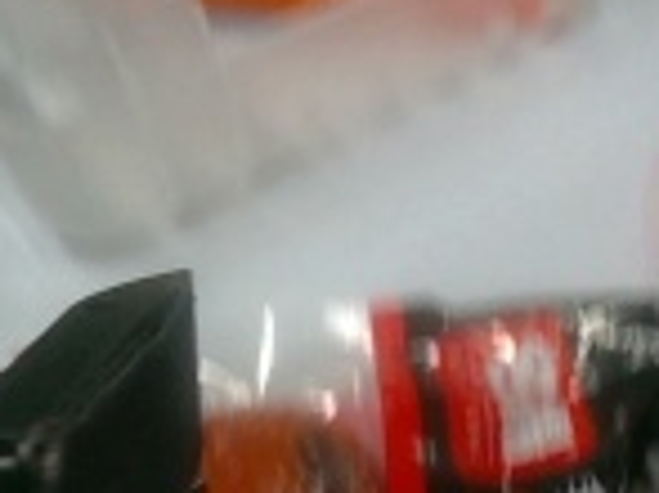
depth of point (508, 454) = 20.0cm.
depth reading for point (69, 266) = 29.0cm.
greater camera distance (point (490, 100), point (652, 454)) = Point (490, 100).
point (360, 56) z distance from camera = 29.4cm.
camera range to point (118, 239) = 28.6cm.
